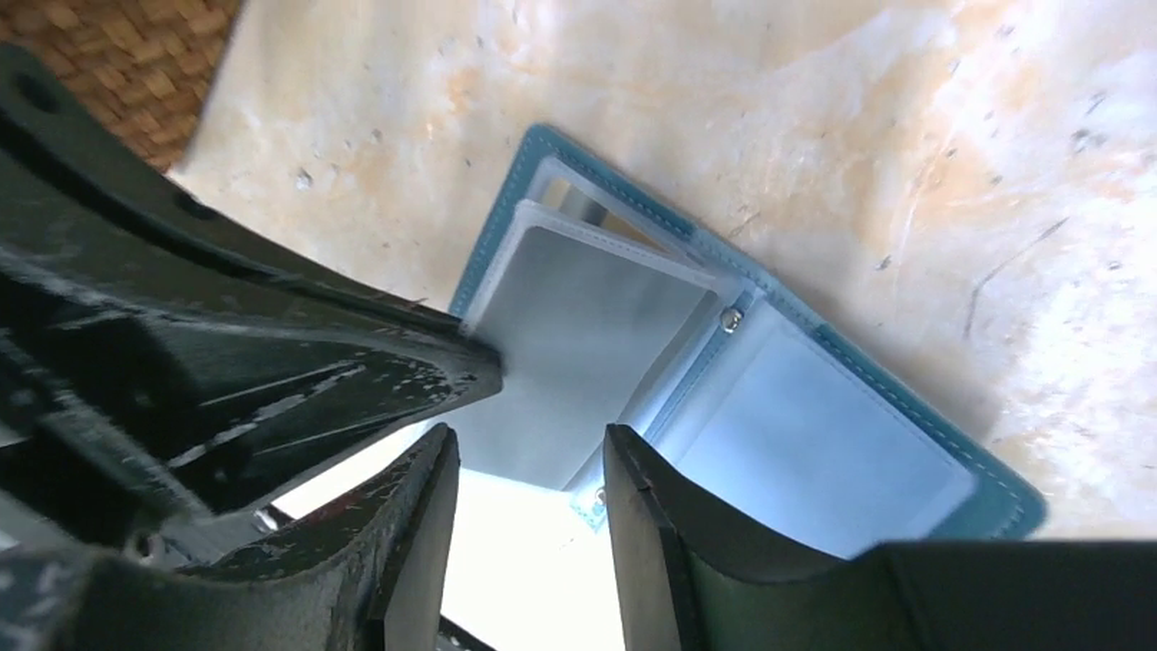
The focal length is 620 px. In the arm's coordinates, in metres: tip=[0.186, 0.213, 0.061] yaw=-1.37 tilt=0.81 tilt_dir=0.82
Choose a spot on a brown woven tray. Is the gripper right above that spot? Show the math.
Brown woven tray: pixel (129, 50)
Where the gripper would land: (587, 402)
Offset right in the picture ≈ -0.176 m
Offset up in the picture ≈ 0.105 m
Picture right, in the arm's axes = (cos(yaw), sin(yaw)) = (cos(-1.37), sin(-1.37)) = (0.199, -0.980)
Picture up, in the arm's axes = (-sin(yaw), cos(yaw)) = (0.980, 0.199)
Move = offset right · picture right + offset up · picture up = -0.176 · (0.199, -0.980) + 0.105 · (0.980, 0.199) = (0.068, 0.193) m
New position = tip + move = (0.186, 0.213) + (0.068, 0.193) = (0.254, 0.406) m
Length of the move = √(0.068² + 0.193²) = 0.205 m
Lined up (within 0.02 m)? 0.205 ≥ 0.02, so no
